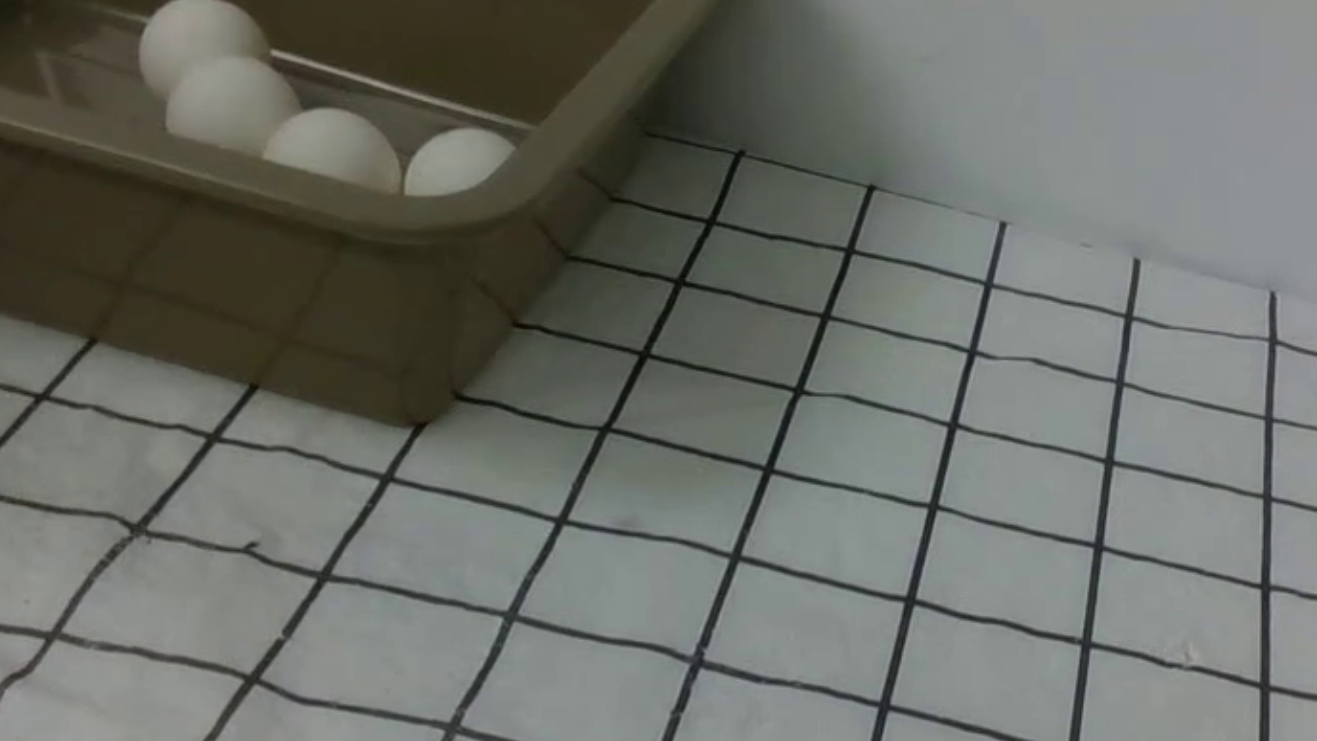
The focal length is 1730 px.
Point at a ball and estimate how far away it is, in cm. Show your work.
Location: (205, 27)
Endpoints: (140, 61), (250, 16)
Size in the image = sqrt((250 - 140)^2 + (61 - 16)^2) = 119 px
Actual size ≈ 3.7 cm
Distance from the camera = focal length * actual size / size in the image = 1730 * 3.7 / 119 = 53.8 cm
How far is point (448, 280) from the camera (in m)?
0.43
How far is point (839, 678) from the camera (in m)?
0.43
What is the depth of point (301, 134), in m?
0.51
